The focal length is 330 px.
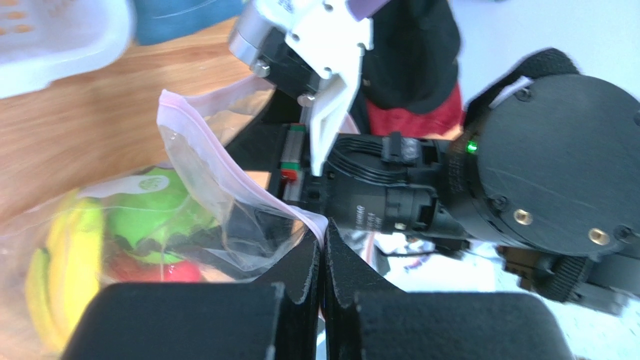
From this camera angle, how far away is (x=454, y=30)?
0.445 meters

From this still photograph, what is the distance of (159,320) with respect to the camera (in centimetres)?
3.1

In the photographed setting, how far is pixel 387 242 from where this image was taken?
583 millimetres

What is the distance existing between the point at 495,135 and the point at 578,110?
0.106 feet

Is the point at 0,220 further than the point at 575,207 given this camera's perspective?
Yes

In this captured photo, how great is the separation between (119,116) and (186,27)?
0.356 ft

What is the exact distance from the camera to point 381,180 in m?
0.169

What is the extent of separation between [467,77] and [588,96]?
0.700 m

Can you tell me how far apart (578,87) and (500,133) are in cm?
3.4

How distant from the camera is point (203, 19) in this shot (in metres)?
0.278

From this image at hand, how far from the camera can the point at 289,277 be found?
0.270 ft

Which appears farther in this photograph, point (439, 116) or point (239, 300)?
point (439, 116)

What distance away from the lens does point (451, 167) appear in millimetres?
152

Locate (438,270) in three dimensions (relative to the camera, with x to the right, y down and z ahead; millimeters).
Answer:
(259, 198, 734)

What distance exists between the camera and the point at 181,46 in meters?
0.334

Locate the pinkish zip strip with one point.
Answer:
[225,161]

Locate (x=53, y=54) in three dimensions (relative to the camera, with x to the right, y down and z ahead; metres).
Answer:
(-0.162, -0.077, 0.193)

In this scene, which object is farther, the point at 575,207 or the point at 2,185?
the point at 2,185
